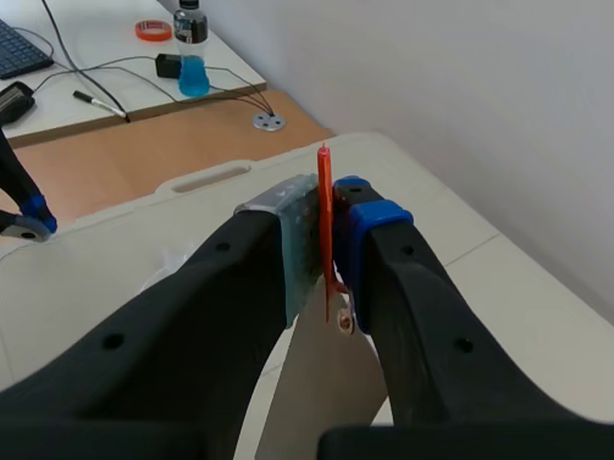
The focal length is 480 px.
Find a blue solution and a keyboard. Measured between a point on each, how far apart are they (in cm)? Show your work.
Blue solution: pixel (193, 79), depth ≈ 109.6 cm
Keyboard: pixel (15, 57), depth ≈ 106.1 cm
Difference in the image plane ≈ 39.5 cm
Depth difference = 109.6 − 106.1 = 3.5 cm
Total distance = √(difference in the image plane² + depth difference²) = √(39.5² + 3.5²) = 39.7 cm
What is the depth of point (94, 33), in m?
1.230
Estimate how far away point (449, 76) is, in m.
0.796
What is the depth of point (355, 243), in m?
0.102
